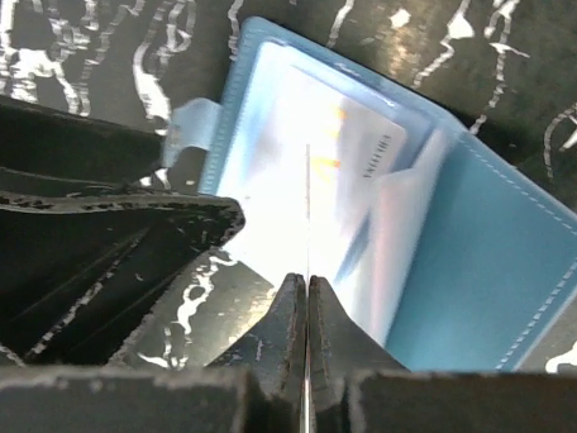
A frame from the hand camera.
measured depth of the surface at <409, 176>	0.155 metres
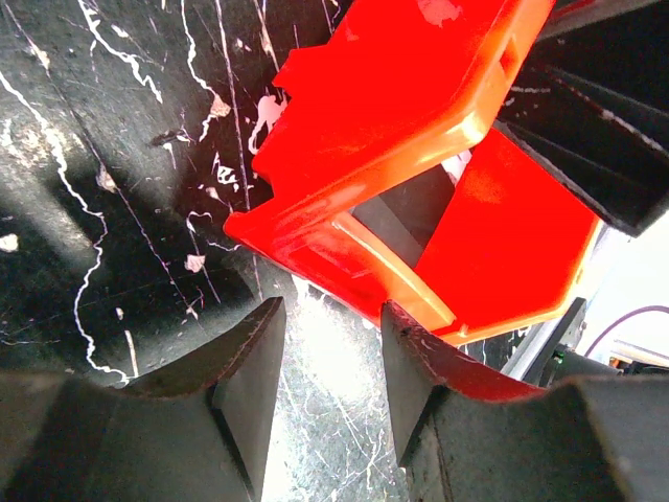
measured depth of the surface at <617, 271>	0.607 metres
